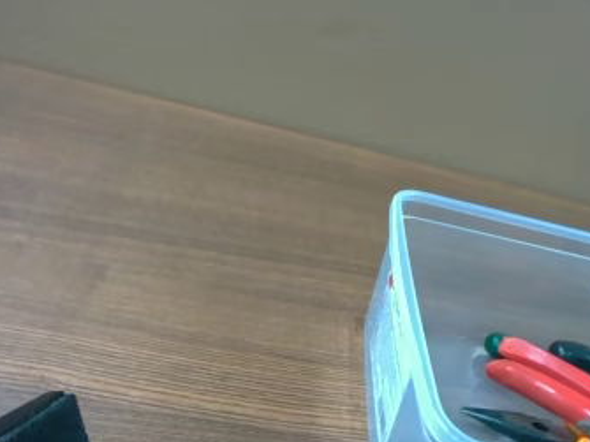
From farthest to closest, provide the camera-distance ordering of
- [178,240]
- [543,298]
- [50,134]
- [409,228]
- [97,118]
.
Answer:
[97,118] → [50,134] → [178,240] → [543,298] → [409,228]

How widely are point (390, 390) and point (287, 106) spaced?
40.2 cm

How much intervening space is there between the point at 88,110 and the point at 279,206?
0.209 meters

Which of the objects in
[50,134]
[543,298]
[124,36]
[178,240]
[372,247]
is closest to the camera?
[543,298]

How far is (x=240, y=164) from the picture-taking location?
52.5 cm

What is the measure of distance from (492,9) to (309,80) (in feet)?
0.636

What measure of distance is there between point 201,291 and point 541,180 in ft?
1.432

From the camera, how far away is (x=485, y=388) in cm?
34.9

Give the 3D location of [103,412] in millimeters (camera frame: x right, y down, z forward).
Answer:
(-91, 92, 284)

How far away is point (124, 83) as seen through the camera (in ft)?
1.977

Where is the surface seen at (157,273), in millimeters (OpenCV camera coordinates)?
(-86, 34, 377)

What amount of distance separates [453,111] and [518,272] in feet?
0.937

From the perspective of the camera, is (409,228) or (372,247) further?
(372,247)

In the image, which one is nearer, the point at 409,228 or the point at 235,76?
the point at 409,228

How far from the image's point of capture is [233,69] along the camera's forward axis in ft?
1.931

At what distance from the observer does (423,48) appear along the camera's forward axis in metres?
0.562

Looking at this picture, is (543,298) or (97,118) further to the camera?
(97,118)

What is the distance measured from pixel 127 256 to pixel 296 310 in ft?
0.379

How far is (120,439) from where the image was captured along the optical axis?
0.900 feet

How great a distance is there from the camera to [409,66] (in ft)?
1.880

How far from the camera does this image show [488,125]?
600 mm

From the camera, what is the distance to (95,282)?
35.9 cm

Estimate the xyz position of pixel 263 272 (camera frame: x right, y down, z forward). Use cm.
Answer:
(-2.1, 3.5, 40.2)
